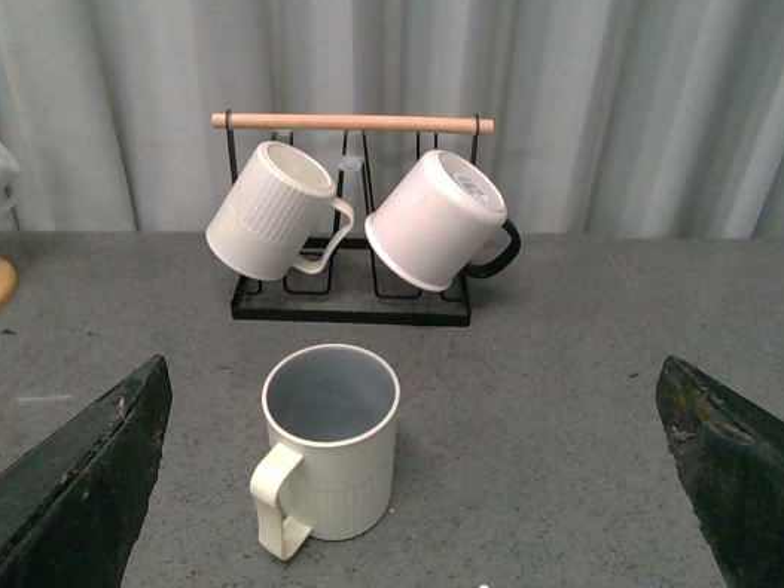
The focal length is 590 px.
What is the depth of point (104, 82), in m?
0.631
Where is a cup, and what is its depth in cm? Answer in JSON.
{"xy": [320, 484], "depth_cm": 34.3}
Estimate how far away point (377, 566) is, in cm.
36.0
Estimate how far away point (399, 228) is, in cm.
48.5
